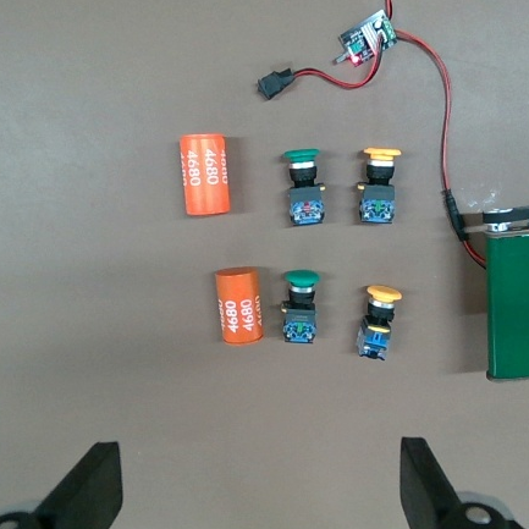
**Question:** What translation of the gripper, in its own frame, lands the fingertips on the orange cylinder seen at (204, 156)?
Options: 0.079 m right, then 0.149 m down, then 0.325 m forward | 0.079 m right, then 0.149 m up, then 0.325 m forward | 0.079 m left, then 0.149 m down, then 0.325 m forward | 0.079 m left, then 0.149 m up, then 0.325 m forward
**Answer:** 0.079 m left, then 0.149 m up, then 0.325 m forward

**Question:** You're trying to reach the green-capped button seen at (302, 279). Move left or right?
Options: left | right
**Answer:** right

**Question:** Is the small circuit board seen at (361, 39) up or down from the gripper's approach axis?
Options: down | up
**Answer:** up

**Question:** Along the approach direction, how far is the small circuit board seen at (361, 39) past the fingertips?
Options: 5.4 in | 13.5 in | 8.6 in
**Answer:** 13.5 in

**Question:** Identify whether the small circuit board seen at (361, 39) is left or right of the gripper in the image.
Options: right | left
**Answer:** right

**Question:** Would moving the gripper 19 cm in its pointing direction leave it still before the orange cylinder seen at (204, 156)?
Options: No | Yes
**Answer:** Yes

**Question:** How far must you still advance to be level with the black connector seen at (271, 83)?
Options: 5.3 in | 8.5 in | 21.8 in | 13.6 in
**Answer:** 13.6 in

